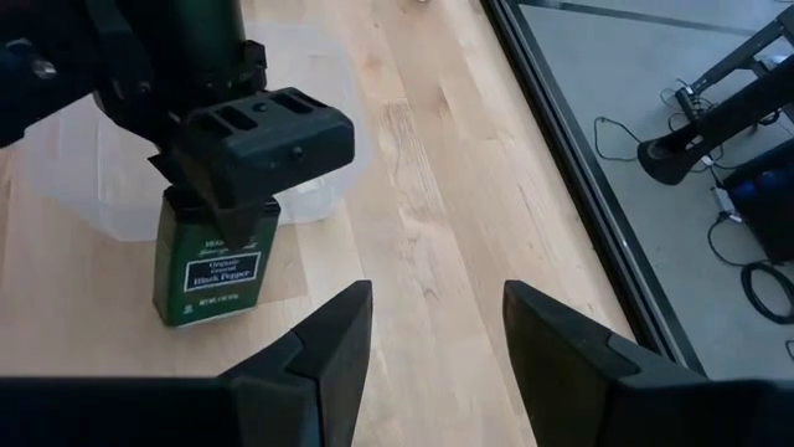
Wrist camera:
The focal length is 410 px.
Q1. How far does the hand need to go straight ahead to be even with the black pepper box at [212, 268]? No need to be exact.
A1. approx. 4 inches

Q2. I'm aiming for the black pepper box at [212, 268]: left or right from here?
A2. left

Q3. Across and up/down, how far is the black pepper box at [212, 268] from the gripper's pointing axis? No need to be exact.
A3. 5 inches to the left / 2 inches down

